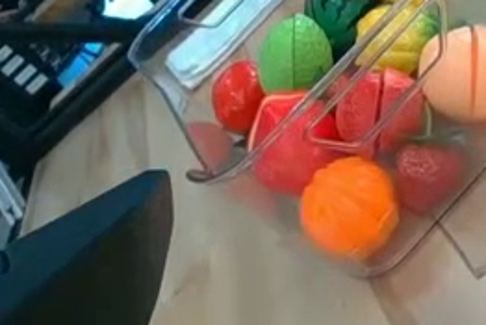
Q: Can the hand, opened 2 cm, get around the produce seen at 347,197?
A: no
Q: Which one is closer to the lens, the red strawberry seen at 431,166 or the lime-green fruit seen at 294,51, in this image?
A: the red strawberry
